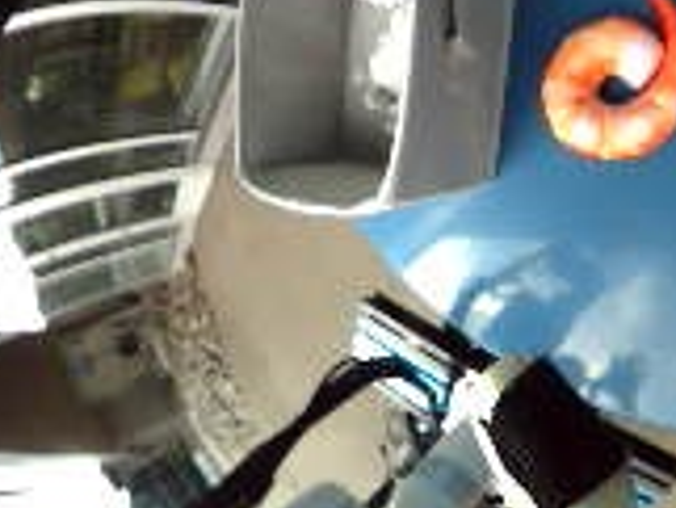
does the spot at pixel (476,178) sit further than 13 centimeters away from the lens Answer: Yes
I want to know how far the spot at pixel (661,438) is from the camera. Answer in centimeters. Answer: 64.8 centimeters
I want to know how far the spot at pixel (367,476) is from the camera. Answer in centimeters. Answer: 241.9 centimeters
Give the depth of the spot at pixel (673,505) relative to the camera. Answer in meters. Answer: 0.582 meters
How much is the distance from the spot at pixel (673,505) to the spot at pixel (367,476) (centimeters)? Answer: 233.6 centimeters
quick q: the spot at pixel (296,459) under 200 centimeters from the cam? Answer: No
